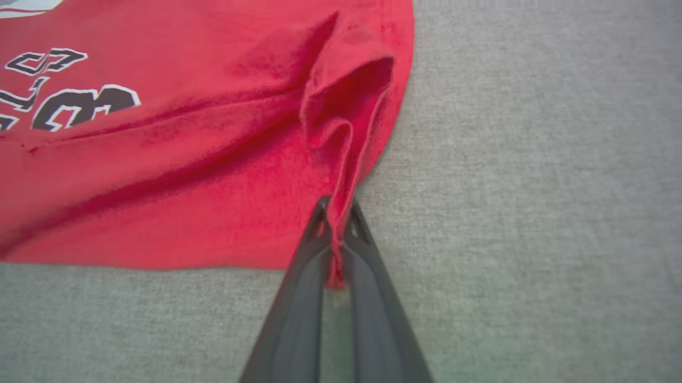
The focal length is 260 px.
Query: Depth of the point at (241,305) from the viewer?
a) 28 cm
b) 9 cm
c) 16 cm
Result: b) 9 cm
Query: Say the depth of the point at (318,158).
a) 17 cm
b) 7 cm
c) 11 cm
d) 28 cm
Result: c) 11 cm
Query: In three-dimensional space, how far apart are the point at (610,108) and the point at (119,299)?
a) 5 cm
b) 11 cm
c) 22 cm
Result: c) 22 cm
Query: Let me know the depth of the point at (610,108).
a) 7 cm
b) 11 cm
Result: b) 11 cm
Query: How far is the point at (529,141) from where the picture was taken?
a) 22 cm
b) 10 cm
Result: b) 10 cm
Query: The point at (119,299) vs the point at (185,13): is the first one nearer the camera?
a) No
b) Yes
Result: b) Yes
